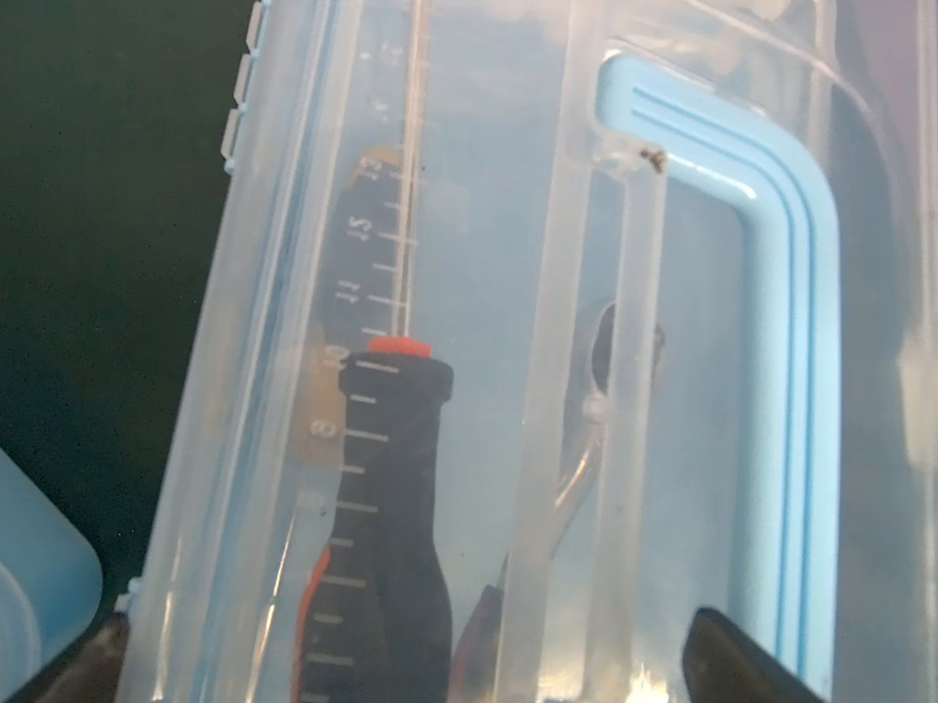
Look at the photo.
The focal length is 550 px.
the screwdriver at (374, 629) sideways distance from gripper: left 0.6 centimeters
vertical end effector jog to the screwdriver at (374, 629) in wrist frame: up 0.8 centimeters
